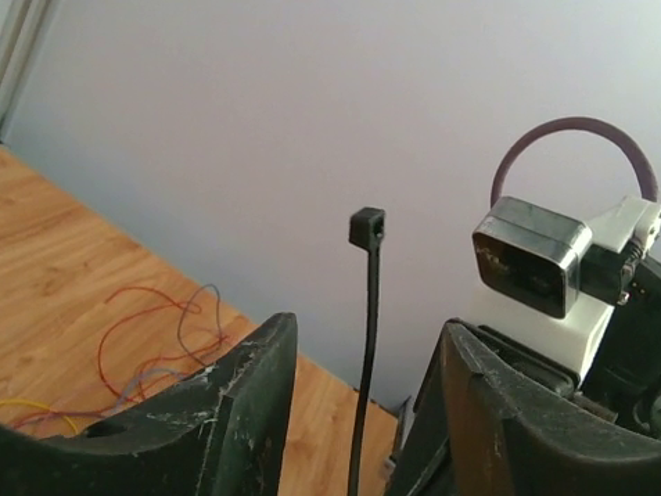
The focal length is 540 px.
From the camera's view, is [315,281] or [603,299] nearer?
[603,299]

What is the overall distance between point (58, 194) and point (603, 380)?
0.694 m

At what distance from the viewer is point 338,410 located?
0.678 metres

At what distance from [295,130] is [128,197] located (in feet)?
0.884

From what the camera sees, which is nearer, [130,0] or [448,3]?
[448,3]

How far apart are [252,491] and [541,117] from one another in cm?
64.8

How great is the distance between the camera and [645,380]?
25.8cm

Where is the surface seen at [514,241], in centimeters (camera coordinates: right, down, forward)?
(7.2, -0.2, 20.7)

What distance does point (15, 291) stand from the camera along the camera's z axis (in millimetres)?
554

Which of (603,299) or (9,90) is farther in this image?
(9,90)

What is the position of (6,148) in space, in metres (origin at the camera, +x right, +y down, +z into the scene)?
(-0.472, -0.144, 0.822)

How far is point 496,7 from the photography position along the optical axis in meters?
0.627

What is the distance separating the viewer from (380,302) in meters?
0.758

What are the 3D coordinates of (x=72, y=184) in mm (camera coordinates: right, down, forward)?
(-373, -91, 813)

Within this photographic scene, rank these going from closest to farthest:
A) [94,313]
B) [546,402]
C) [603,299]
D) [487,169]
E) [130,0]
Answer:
[546,402] → [603,299] → [94,313] → [487,169] → [130,0]

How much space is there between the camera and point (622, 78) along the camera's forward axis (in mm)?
616

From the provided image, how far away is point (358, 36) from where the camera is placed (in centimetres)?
67.2

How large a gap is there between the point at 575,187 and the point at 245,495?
25.86 inches

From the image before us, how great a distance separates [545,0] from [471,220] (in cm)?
27.3

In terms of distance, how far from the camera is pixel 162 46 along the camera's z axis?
2.396 ft

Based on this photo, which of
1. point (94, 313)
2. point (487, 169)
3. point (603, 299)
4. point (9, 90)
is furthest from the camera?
point (9, 90)

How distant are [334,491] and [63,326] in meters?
0.322

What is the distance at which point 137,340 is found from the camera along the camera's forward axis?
59.0cm
